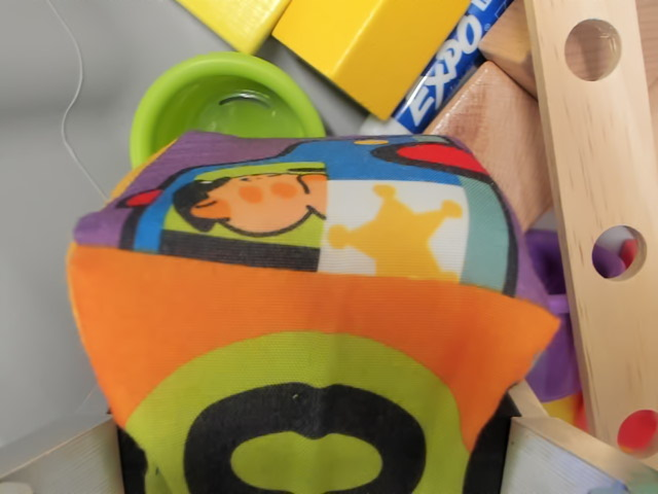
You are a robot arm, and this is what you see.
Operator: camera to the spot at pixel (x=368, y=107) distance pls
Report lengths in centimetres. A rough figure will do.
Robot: 15 centimetres.
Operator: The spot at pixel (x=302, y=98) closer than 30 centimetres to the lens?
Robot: Yep.
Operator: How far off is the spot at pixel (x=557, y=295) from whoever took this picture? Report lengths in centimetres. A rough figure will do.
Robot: 14 centimetres.
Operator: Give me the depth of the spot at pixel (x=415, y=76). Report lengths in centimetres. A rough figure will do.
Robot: 16 centimetres.
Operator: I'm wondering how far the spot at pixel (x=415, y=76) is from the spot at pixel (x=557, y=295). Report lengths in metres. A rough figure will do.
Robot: 0.08 metres.
